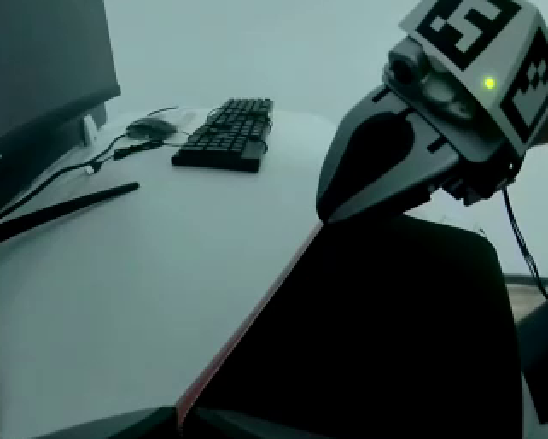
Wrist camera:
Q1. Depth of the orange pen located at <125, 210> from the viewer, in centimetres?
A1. Not in this picture

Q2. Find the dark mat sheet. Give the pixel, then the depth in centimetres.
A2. <395, 330>, 19.6 cm

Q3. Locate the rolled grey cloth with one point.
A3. Not in this picture

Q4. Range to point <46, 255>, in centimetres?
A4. ~18.3 cm

